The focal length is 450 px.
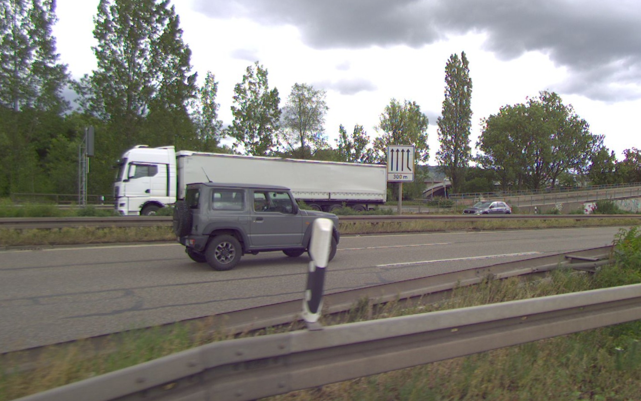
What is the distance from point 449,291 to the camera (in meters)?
5.29

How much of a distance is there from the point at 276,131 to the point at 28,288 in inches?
1642

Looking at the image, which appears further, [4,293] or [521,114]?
[521,114]

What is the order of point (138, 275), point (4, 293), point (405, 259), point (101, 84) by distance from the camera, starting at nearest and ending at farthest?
point (4, 293) → point (138, 275) → point (405, 259) → point (101, 84)

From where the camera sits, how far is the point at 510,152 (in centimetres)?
7063

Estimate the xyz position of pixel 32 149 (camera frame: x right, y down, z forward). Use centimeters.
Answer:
(-2153, -367, 3640)

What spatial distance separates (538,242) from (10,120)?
35095 mm

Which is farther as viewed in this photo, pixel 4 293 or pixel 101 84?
pixel 101 84

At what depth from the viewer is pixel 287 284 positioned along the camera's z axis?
7624mm

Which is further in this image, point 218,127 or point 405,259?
point 218,127

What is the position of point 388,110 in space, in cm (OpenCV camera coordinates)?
(852, -1076, 5585)

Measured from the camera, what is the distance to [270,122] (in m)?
49.4

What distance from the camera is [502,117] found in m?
64.4

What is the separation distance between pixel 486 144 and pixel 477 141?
1.57 meters

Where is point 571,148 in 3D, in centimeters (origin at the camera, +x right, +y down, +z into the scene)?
(3655, -731, 6243)

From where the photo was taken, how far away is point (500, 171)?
7182 centimetres

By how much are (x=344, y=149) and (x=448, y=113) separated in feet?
61.2

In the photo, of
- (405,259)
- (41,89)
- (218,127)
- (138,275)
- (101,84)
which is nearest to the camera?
(138,275)

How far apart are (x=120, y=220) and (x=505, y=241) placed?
12.2 meters

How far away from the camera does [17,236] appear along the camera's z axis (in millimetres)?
12995

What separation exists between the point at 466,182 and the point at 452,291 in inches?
2570

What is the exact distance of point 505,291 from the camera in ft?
18.6

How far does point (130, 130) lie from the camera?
129 ft
